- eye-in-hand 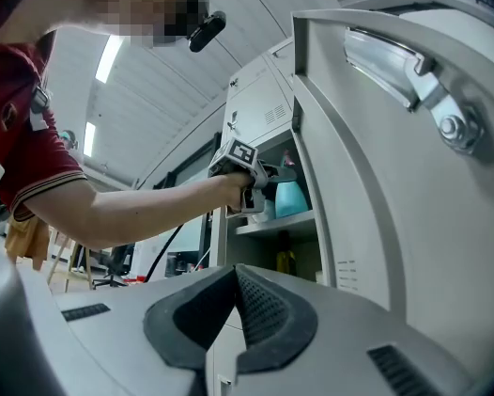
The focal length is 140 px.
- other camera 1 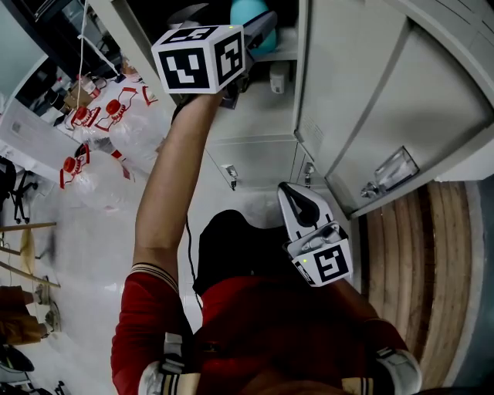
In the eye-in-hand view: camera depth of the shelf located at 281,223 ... 0.34 m
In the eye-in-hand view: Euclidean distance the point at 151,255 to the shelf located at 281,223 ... 1.38 m
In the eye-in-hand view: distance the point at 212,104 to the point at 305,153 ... 2.30 m
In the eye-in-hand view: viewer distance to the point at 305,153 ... 0.30 m
